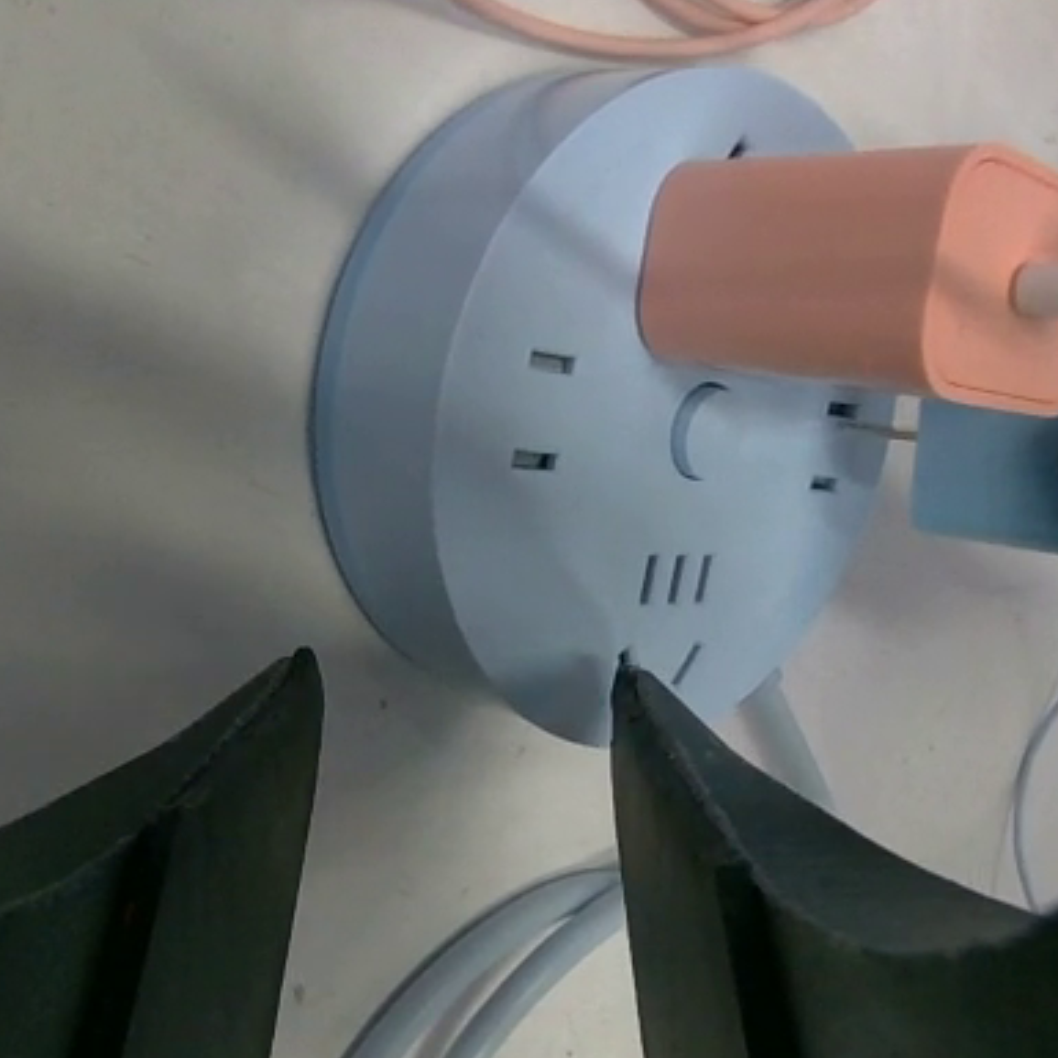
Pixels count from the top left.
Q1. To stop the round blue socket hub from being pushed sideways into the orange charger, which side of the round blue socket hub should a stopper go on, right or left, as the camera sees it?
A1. right

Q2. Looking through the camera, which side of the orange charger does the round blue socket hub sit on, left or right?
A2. left

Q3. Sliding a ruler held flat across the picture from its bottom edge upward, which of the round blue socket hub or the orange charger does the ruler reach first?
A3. the round blue socket hub

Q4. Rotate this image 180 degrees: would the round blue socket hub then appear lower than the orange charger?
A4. no

